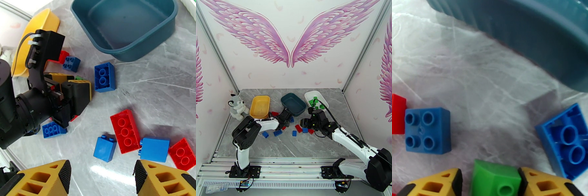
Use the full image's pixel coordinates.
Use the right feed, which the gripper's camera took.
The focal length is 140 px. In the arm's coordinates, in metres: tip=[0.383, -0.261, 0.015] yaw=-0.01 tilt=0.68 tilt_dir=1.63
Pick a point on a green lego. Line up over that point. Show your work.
Green lego: pixel (494, 181)
Spot straight below the gripper: (493, 173)
Gap right in the picture ~ 0.001 m
Gap up in the picture ~ 0.001 m
Picture right, in the arm's axes = (cos(yaw), sin(yaw)) = (cos(-0.01), sin(-0.01)) = (1.000, -0.010)
Picture up, in the arm's axes = (-sin(yaw), cos(yaw)) = (0.010, 1.000)
Move = gap right * picture right + gap up * picture up = 0.001 * (1.000, -0.010) + 0.001 * (0.010, 1.000) = (0.001, 0.001) m
Target = tip + move = (0.383, -0.261) + (0.001, 0.001) = (0.384, -0.260) m
Length of the move = sqrt(0.001**2 + 0.001**2) = 0.001 m
Lined up before the move (within 0.02 m)? 0.001 < 0.02, so yes
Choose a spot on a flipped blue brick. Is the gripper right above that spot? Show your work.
Flipped blue brick: pixel (566, 141)
Spot straight below the gripper: (493, 173)
Gap right in the picture ~ 0.049 m
Gap up in the picture ~ 0.021 m
Picture right, in the arm's axes = (cos(yaw), sin(yaw)) = (cos(-0.01), sin(-0.01)) = (1.000, -0.010)
Picture up, in the arm's axes = (-sin(yaw), cos(yaw)) = (0.010, 1.000)
Move = gap right * picture right + gap up * picture up = 0.049 * (1.000, -0.010) + 0.021 * (0.010, 1.000) = (0.049, 0.021) m
Target = tip + move = (0.383, -0.261) + (0.049, 0.021) = (0.432, -0.240) m
Length of the move = sqrt(0.049**2 + 0.021**2) = 0.053 m
Lined up (within 0.02 m)? 0.053 >= 0.02, so no
